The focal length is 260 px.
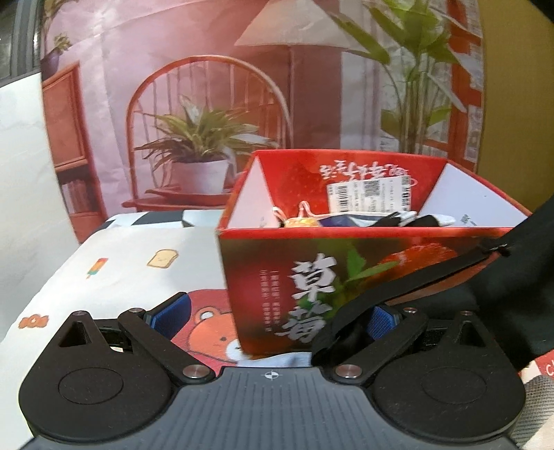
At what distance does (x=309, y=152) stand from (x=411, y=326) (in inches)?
11.47

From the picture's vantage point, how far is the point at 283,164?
1.129 ft

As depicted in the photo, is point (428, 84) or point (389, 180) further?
point (428, 84)

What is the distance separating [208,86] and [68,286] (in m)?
0.472

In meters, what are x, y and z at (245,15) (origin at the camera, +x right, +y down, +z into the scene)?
(-0.057, -0.442, 0.389)

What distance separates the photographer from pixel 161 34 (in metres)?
0.404

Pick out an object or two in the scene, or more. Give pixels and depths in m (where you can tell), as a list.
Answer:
- cartoon-print cloth (138, 266): 0.343 m
- barcode label (370, 192): 0.355 m
- black strap (415, 276)

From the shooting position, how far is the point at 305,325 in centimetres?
19.2

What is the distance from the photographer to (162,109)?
50.4 centimetres

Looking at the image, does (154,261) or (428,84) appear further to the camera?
(428,84)

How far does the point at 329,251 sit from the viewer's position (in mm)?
158

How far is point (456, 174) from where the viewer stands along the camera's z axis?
0.295 m

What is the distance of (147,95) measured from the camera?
1.582 ft

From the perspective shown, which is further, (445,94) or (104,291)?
(445,94)

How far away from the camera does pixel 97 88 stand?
45.7 cm

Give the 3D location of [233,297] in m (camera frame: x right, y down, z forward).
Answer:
(-0.029, 0.048, 0.178)

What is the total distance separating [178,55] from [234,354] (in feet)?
1.862

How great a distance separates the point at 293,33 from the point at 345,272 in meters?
0.495
